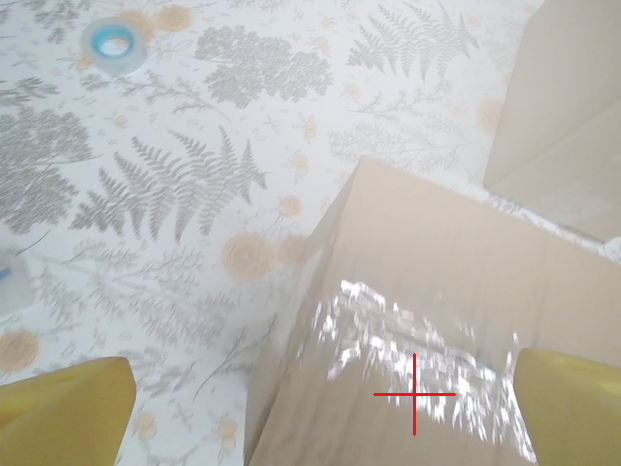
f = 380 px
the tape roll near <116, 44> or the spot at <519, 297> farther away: the tape roll near <116, 44>
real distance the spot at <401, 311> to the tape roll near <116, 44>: 13 in
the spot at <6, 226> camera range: 11 in
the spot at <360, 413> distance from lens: 5 in
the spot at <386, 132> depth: 14 in
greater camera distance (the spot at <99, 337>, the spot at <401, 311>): the spot at <99, 337>
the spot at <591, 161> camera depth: 11 in
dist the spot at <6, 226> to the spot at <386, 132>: 13 in
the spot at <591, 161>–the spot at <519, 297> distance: 7 in
